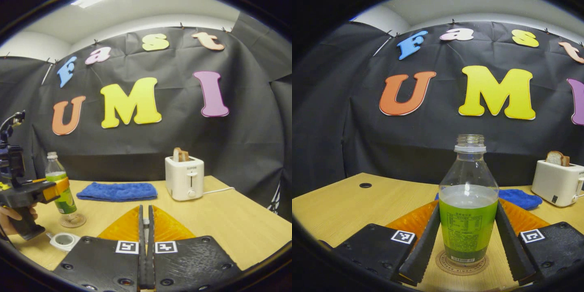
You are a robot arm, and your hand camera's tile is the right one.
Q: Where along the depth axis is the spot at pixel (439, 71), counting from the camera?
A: 52.8 centimetres.
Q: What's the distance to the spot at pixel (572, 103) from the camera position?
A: 35.3 centimetres.
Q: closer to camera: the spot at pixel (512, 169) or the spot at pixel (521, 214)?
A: The spot at pixel (521, 214).
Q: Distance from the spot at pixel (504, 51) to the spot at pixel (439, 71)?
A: 36.0 centimetres.
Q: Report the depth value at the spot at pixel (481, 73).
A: 46.2 centimetres.
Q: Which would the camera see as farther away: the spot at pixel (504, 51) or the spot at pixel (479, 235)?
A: The spot at pixel (504, 51).
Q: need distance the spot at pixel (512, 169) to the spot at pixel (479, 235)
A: 43.6 centimetres.
